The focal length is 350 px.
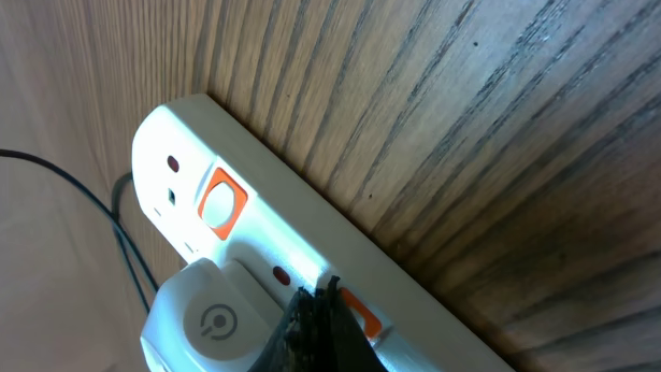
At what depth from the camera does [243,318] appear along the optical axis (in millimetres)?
96

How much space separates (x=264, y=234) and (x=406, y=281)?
46 millimetres

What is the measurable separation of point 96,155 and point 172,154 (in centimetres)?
18.6

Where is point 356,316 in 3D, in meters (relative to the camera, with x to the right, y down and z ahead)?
(0.007, 0.037, 0.100)

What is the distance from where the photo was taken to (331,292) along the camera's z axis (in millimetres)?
89

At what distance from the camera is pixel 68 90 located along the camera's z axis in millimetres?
239

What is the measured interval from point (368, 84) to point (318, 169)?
0.035 metres

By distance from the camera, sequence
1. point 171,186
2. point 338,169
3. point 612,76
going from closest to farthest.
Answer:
1. point 612,76
2. point 338,169
3. point 171,186

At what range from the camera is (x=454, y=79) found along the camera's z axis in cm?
7.5

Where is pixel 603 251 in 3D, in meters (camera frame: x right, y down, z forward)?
(0.056, 0.013, 0.072)

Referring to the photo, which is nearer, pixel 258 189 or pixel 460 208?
pixel 460 208

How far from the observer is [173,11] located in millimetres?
126

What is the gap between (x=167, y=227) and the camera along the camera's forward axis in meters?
0.151

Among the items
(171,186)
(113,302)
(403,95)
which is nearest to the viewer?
(403,95)

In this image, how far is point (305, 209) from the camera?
0.364 feet

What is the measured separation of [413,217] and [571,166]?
0.133 ft

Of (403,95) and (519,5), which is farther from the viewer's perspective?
(403,95)

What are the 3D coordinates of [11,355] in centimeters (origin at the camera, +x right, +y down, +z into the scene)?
(-57.8, 30.6, 62.4)

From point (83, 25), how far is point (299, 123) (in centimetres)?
15.2

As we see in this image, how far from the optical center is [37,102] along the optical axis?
30.5 cm

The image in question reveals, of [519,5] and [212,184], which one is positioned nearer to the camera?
[519,5]

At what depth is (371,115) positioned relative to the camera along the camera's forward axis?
92 mm
